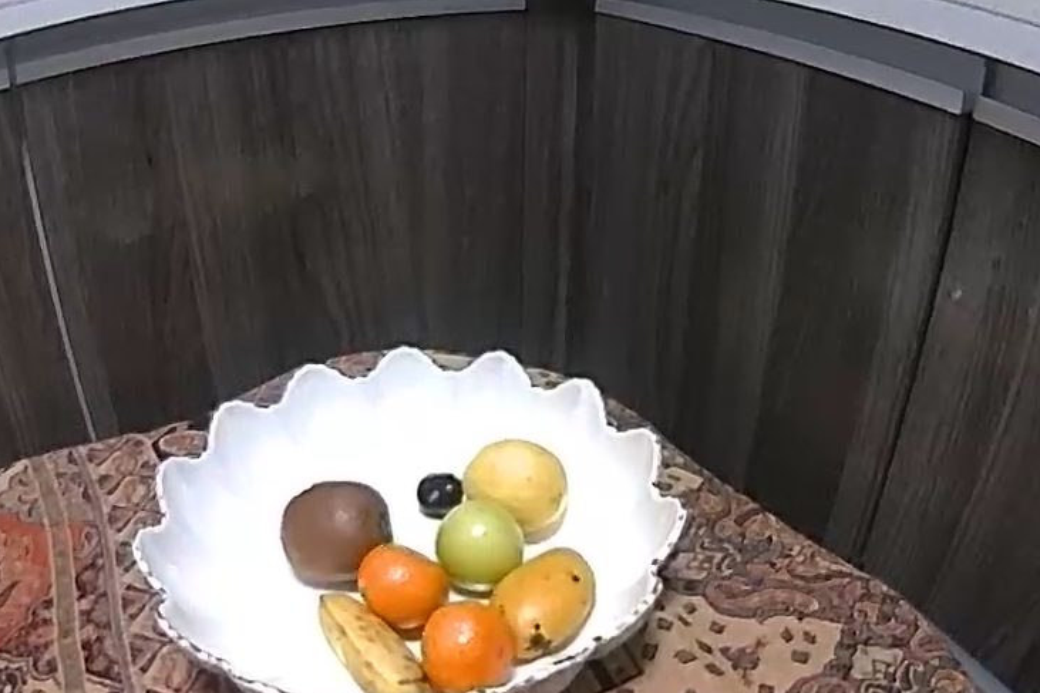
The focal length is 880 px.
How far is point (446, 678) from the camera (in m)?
0.392
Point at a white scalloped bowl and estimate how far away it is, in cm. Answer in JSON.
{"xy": [394, 426], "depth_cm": 55.7}
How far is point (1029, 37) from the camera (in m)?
0.323
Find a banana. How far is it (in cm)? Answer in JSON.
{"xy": [372, 651], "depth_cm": 41.0}
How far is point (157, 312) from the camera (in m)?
0.628
